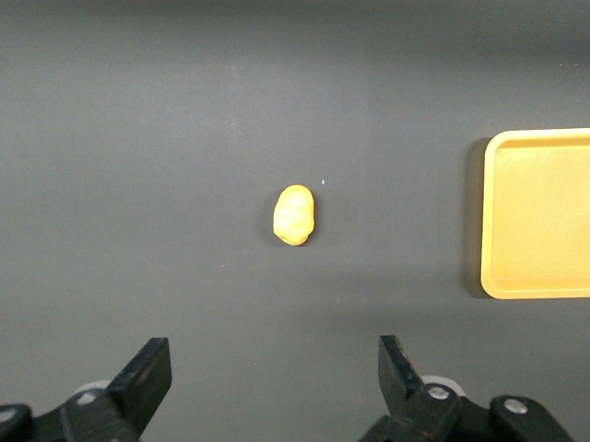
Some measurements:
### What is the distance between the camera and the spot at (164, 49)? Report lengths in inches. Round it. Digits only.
22

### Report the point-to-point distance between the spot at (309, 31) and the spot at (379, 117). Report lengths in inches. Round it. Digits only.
7

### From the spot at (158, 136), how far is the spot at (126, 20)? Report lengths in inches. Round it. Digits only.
7

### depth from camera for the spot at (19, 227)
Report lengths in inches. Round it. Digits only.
24

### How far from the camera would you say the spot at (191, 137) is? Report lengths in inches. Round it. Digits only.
23

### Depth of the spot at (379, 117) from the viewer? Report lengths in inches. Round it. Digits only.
22

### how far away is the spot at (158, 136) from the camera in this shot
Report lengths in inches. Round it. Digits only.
23

